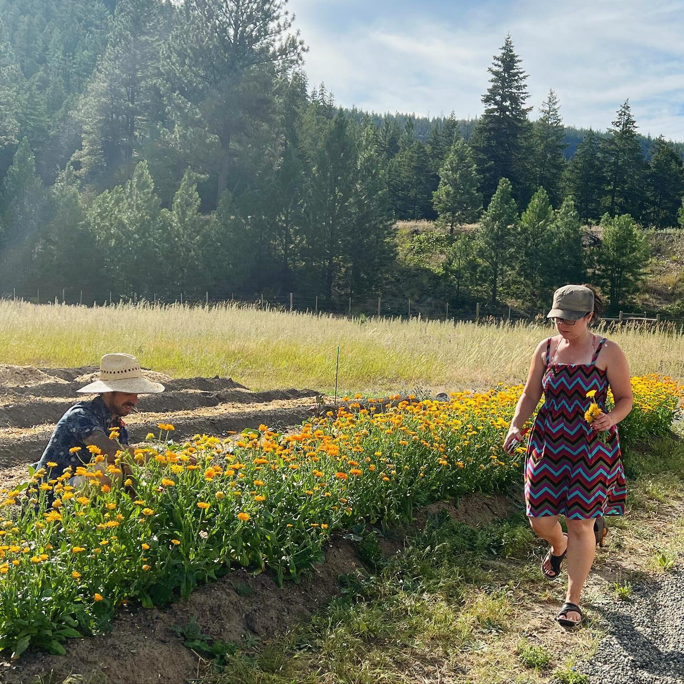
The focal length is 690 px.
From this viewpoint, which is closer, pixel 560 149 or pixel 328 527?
pixel 328 527

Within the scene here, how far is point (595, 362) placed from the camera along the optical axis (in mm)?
3412

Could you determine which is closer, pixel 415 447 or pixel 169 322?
pixel 415 447

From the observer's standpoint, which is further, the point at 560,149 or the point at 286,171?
the point at 560,149

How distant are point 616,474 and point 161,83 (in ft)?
129

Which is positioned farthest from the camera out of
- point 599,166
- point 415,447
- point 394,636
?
point 599,166

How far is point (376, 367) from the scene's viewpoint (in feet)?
38.3

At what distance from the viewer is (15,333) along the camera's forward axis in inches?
462

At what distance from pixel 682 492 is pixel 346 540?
3.61 metres

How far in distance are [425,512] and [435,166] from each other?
2272 inches

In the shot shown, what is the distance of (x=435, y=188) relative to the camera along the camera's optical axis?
59.2m

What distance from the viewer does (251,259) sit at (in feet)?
111

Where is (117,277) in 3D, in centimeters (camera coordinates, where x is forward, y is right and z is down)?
(3241, -1047, -303)

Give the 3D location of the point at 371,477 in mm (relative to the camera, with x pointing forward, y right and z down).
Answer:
(4230, 181, 823)

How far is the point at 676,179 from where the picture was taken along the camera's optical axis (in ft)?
184

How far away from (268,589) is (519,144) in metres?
53.4

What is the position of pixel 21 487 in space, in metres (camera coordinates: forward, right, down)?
(3.00, -1.39, 0.63)

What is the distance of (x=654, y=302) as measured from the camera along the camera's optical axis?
132 ft

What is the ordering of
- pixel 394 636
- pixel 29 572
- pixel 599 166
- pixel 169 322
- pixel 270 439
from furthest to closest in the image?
pixel 599 166
pixel 169 322
pixel 270 439
pixel 394 636
pixel 29 572

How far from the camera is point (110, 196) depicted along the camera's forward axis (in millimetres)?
34594

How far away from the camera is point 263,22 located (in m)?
36.1

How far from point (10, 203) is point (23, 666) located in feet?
126

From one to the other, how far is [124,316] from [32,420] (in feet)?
23.4
